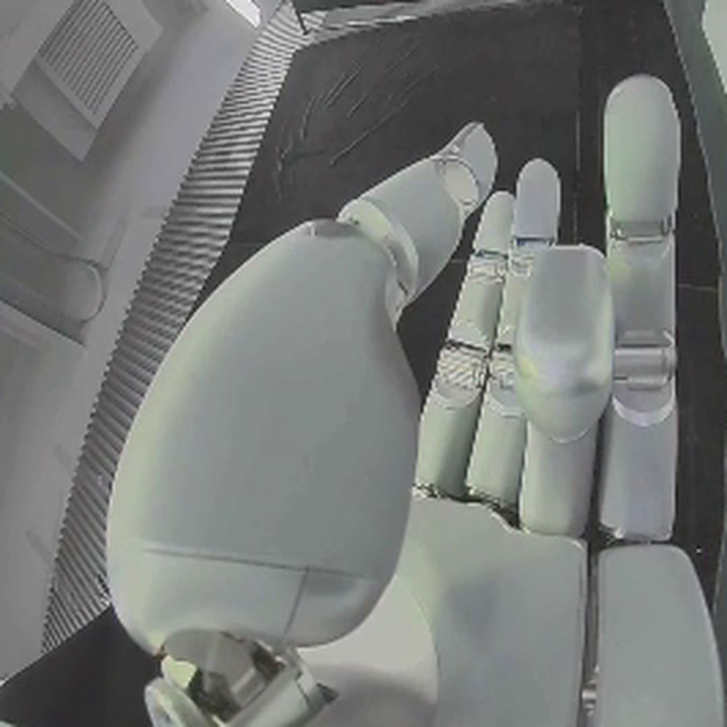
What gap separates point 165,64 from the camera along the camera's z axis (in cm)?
143.9

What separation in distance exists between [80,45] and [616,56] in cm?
207.3

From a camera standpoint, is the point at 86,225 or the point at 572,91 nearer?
the point at 572,91

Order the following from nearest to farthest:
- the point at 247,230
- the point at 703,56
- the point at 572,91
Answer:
the point at 703,56
the point at 572,91
the point at 247,230

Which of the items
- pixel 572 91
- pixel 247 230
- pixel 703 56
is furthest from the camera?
pixel 247 230

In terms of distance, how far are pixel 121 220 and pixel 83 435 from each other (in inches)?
29.66

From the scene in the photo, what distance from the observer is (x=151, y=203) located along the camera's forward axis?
1.440m

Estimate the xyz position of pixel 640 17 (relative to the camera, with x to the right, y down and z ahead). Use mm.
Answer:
(821, -786, 689)

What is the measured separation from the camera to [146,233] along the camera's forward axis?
1.407 metres

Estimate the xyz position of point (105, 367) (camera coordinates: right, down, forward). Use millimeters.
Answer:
(-1046, 51, 1318)

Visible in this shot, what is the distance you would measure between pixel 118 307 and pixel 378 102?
122.0 cm

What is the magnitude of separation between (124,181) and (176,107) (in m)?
0.379

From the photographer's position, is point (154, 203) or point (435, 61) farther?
point (154, 203)

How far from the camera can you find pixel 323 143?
41.01 inches

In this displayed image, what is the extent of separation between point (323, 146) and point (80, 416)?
1.286 meters

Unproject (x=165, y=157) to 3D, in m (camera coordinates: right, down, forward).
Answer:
(-0.925, -0.716, 1.451)

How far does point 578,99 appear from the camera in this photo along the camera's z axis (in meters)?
0.732

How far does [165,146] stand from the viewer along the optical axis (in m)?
1.452

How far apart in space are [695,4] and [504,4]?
0.933 metres

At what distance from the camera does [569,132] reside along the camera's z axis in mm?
727

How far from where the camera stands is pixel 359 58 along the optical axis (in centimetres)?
107.9

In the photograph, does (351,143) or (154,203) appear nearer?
(351,143)

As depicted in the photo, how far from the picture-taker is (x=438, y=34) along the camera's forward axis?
964 mm
